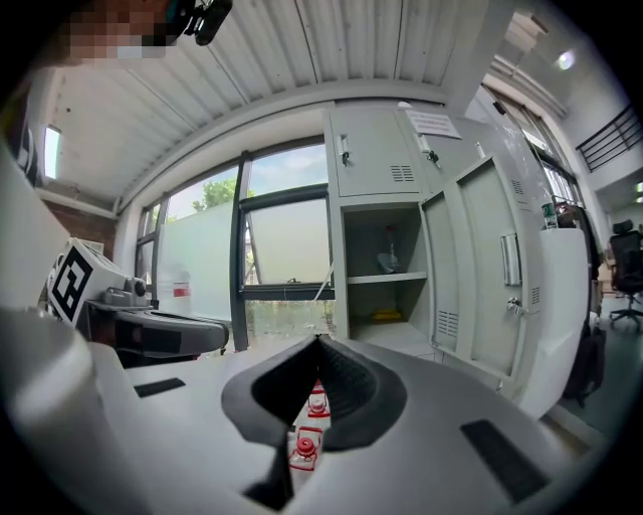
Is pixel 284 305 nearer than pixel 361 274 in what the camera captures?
No

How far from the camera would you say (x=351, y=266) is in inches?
28.99

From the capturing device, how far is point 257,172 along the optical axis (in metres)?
1.44

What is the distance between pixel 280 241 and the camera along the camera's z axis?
1.36 meters

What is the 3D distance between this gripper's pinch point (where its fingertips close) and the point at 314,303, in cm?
119.3

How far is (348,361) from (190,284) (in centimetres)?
131.2

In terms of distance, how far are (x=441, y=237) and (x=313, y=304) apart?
42.83 inches

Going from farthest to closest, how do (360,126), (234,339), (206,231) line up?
1. (206,231)
2. (234,339)
3. (360,126)

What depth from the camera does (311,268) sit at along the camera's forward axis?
129.9 cm

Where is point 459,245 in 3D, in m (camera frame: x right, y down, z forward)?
(0.309, -0.032, 0.268)

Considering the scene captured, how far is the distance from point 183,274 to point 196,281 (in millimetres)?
703

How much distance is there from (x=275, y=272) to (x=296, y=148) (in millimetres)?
1297

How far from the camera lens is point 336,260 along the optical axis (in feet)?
1.37

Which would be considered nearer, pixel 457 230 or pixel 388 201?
pixel 457 230

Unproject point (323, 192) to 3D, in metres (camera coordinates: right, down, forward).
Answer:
(0.019, -0.561, 1.196)

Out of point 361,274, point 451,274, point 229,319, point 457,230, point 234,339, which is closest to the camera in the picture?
point 457,230

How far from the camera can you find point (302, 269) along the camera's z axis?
1317 mm

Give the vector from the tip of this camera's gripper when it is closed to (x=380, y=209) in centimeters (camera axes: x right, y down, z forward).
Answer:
(19.3, -21.1, 33.7)

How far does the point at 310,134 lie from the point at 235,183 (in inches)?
37.71

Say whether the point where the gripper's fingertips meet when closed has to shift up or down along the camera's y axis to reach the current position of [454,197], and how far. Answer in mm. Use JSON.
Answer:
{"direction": "up", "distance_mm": 196}

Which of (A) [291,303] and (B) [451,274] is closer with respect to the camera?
(B) [451,274]

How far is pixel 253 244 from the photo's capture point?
4.596 feet

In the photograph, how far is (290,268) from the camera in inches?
52.77

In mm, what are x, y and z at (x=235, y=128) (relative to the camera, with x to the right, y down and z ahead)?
(-870, -1350, 1139)

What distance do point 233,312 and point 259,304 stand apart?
25.4 centimetres

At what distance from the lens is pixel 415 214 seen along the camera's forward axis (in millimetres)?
459

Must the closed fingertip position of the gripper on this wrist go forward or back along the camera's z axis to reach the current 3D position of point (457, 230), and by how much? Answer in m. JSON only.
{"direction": "forward", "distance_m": 0.165}
